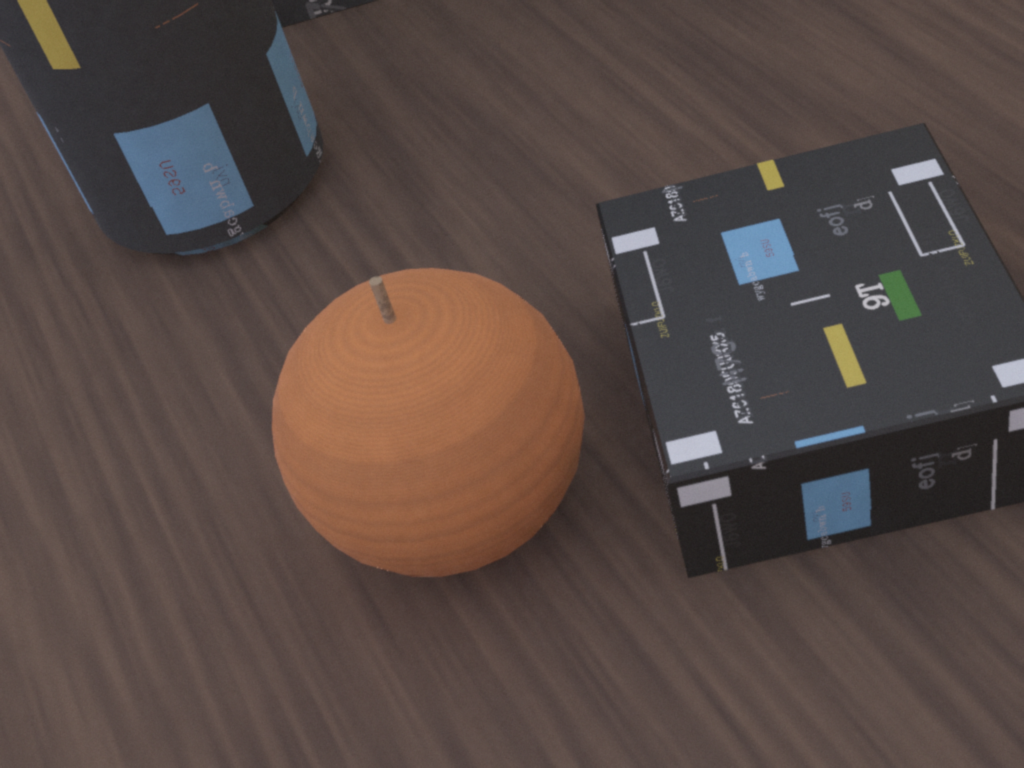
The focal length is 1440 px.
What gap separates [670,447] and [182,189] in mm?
170

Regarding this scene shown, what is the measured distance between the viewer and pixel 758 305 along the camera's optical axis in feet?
0.97

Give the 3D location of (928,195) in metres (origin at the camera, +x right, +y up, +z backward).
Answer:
(0.089, 0.040, -0.308)

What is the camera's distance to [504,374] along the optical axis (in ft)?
0.89

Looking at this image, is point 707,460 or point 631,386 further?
point 631,386

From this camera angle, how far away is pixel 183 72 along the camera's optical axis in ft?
1.18

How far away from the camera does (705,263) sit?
30.8cm

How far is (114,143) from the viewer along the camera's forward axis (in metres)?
0.37

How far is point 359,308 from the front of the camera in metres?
0.28

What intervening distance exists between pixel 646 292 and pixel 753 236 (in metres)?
0.03

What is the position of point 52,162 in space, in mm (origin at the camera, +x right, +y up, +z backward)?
(-145, 70, -452)

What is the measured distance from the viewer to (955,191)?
30.7cm

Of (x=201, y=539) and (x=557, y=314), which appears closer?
(x=201, y=539)

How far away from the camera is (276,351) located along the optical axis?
0.37 m

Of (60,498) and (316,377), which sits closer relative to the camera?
(316,377)

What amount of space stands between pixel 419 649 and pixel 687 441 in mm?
71

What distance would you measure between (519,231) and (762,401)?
0.394 ft
